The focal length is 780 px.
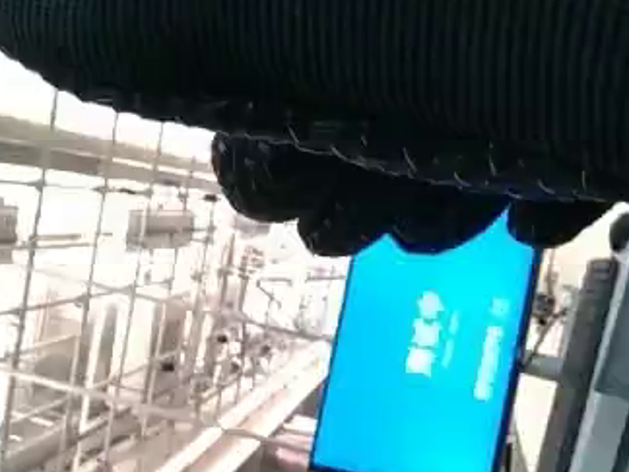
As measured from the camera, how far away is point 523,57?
0.201ft

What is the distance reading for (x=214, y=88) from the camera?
72 mm

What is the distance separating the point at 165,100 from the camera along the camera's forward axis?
0.075 metres

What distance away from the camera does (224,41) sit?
0.230 ft

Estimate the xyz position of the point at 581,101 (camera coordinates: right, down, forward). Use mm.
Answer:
(20, -10, 60)

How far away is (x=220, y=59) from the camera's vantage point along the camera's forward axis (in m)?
0.071

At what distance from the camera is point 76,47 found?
76 mm

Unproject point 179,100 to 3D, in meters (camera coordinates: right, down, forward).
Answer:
(-0.012, -0.012, 0.074)

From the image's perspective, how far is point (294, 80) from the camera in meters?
0.069

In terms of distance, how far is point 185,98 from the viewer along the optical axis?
74 millimetres

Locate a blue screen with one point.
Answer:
(424, 370)

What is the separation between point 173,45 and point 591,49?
0.117 feet
